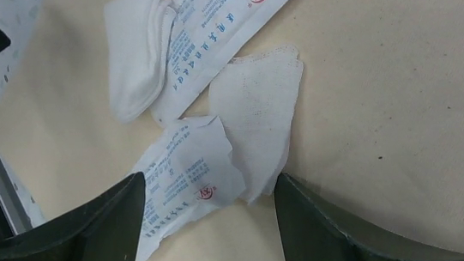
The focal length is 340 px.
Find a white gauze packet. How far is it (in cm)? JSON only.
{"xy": [193, 179], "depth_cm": 16.7}
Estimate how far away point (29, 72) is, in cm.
30.2
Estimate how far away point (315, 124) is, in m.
0.13
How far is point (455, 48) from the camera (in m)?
0.10
